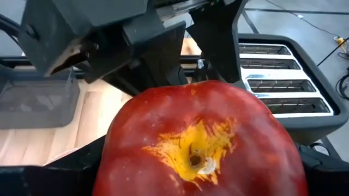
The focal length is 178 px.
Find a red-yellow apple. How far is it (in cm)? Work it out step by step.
Pixel: (199, 135)
Edges: (106, 138), (291, 138)
Size in the image = 291 − 106 = 185 px
True size ≈ 7.0 cm
Depth = focal length × true size ÷ size in the image = 178 × 7.0 ÷ 185 = 6.7 cm
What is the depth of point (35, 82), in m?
0.437
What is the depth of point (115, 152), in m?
0.062
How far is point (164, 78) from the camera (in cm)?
10.2
